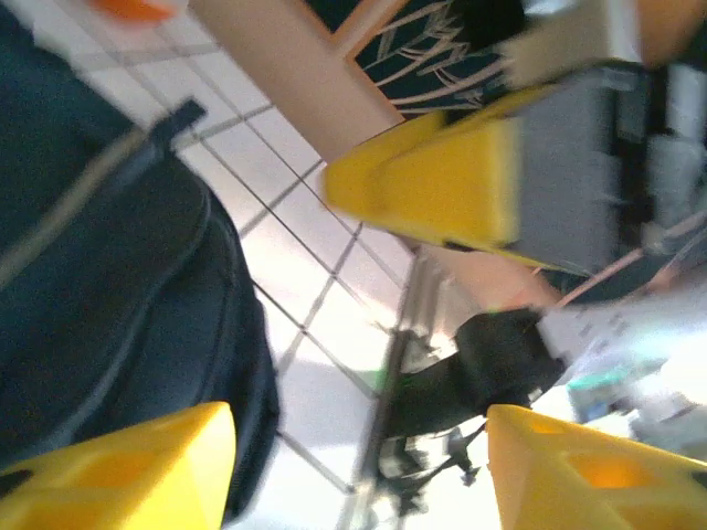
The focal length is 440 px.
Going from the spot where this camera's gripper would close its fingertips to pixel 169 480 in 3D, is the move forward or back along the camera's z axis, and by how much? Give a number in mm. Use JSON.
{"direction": "back", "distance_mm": 30}

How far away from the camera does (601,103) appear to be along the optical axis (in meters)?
0.123

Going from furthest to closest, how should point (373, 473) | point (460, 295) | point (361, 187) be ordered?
point (460, 295), point (373, 473), point (361, 187)

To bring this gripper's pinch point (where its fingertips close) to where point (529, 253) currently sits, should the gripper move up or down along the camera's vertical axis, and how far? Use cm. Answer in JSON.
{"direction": "up", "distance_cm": 3.8}

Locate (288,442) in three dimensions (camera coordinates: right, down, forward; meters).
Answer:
(-0.046, 0.129, 0.322)

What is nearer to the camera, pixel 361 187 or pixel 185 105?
pixel 361 187

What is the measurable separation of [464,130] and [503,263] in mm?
627

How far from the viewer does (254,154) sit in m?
0.502

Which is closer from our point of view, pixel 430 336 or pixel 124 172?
pixel 124 172

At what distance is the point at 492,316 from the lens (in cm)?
39.1

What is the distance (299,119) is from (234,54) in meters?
0.126

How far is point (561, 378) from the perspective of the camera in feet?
1.160

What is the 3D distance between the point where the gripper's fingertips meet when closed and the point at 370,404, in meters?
0.330

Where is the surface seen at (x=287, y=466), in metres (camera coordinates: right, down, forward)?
(-0.045, 0.142, 0.309)

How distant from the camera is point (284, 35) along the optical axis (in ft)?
2.000

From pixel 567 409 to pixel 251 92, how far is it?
0.632 meters

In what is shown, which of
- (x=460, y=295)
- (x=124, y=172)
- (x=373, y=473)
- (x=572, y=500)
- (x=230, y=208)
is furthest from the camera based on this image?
(x=460, y=295)

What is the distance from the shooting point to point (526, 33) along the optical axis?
165 millimetres

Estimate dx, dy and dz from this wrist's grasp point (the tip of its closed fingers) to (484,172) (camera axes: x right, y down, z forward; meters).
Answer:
(0.033, -0.059, 0.021)

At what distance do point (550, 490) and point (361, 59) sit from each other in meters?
0.629

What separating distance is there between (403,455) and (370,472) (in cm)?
4.1

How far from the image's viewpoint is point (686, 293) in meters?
0.376

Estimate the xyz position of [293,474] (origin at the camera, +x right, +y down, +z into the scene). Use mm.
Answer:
(-41, 147, 309)

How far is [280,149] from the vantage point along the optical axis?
1.808 feet

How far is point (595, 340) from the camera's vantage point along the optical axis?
0.363 metres

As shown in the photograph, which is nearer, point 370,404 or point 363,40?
point 370,404

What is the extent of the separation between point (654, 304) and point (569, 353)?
0.093 meters
